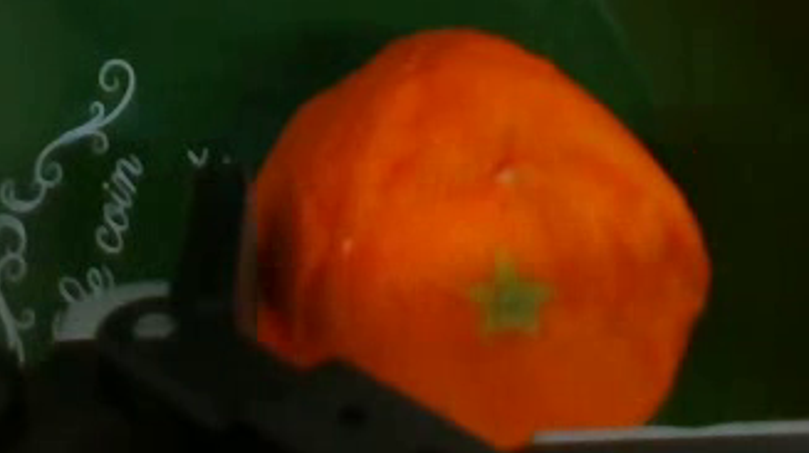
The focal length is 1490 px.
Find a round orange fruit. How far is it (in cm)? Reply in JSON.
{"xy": [471, 236], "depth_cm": 18.1}
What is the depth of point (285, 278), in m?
0.186
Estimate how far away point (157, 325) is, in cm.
13.6
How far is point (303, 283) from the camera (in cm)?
18.3
